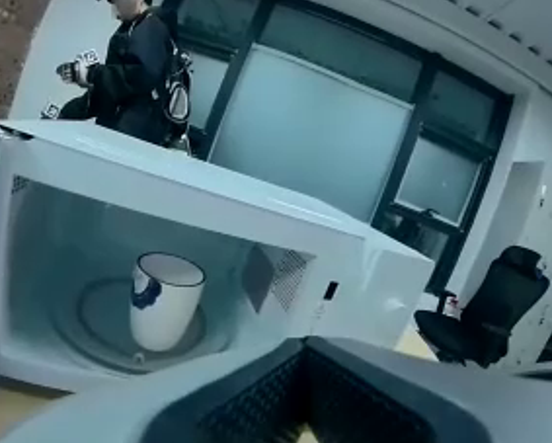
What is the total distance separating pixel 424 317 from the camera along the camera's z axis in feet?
5.91

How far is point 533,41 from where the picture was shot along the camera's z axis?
1.81 metres

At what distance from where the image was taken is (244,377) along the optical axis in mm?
82

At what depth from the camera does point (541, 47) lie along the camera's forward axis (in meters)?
1.82

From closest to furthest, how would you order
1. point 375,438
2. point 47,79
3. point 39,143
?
1. point 375,438
2. point 39,143
3. point 47,79

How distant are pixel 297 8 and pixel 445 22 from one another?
1.36 meters

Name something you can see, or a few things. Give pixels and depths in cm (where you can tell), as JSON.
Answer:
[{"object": "white cup", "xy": [164, 299], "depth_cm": 28.7}, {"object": "person", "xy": [133, 65]}]

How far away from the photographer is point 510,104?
238.2 cm

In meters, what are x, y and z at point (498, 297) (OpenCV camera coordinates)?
(1.516, 0.549, 1.702)

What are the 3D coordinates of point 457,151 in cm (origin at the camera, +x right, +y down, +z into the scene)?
(178.5, -67.7, 255.0)

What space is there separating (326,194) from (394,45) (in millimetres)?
1585

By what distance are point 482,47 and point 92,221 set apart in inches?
120.11

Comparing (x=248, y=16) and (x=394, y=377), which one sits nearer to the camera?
(x=394, y=377)

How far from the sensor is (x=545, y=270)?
1.95m

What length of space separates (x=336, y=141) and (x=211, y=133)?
113.7 centimetres

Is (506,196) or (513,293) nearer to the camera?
(513,293)

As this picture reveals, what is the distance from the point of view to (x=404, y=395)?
0.223 feet

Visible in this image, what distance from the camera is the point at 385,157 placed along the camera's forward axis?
8.473ft
